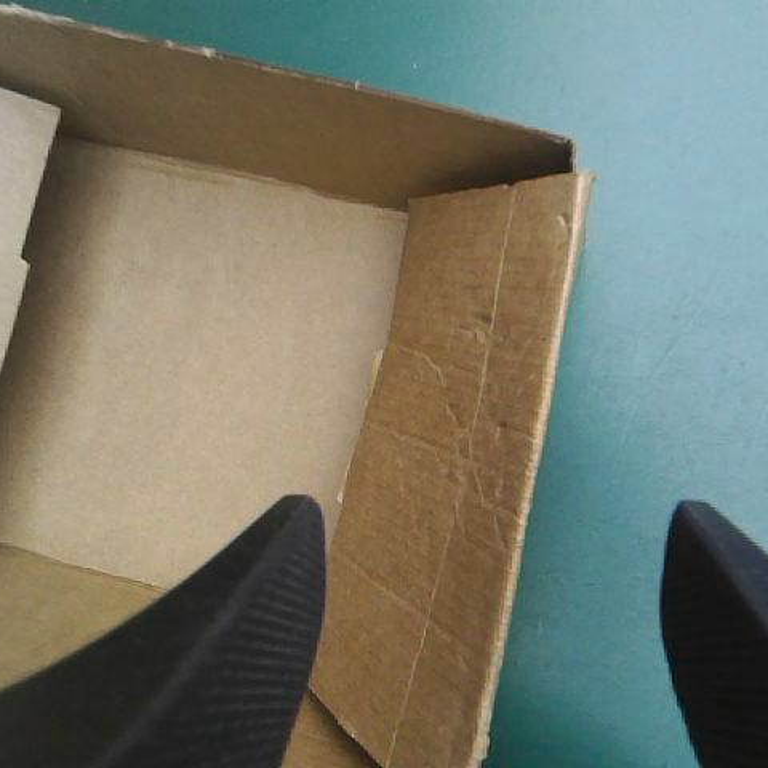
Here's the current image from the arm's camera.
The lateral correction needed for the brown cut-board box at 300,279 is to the left.
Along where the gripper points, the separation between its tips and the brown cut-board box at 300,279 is 0.21 meters.
